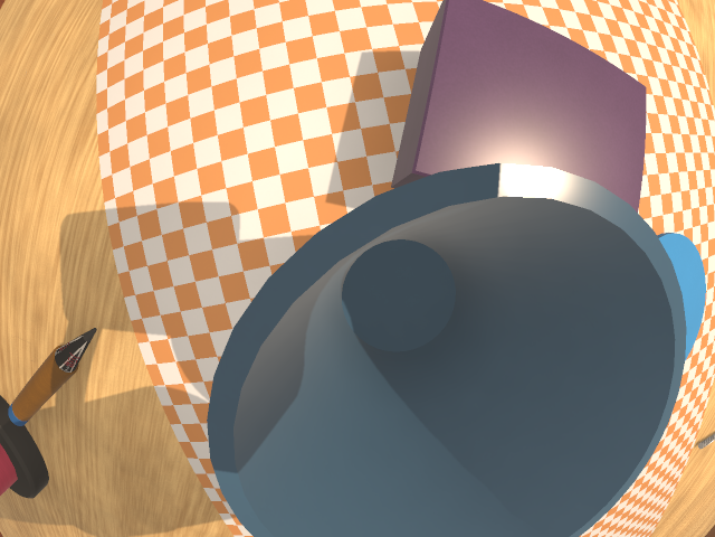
<question>Compute the depth of the marker seen at (49, 378) in camera coordinates. No need to be exact.</question>
<answer>0.11 m from the camera.</answer>
<question>Compute the depth of the surface at (73, 139) in camera coordinates. No need to be exact.</question>
<answer>0.11 m from the camera.</answer>
<question>Compute the depth of the surface at (150, 121) in camera coordinates. No need to be exact.</question>
<answer>0.11 m from the camera.</answer>
